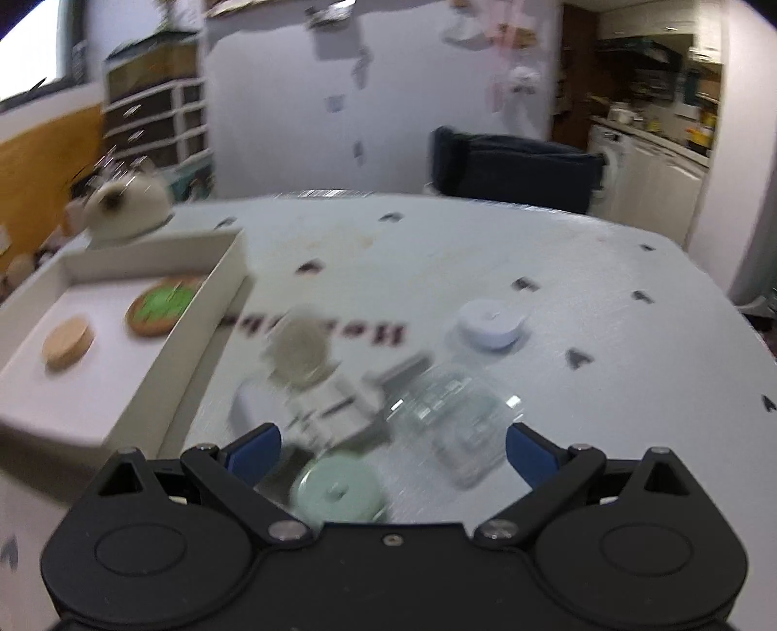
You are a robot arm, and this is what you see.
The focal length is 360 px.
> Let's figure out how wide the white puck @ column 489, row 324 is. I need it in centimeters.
~5.8 cm.
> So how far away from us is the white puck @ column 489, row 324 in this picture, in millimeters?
~287 mm.
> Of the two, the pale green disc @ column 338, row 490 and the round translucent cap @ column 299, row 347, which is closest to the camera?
The pale green disc.
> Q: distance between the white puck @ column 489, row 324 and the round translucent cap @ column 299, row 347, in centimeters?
~15.0 cm.
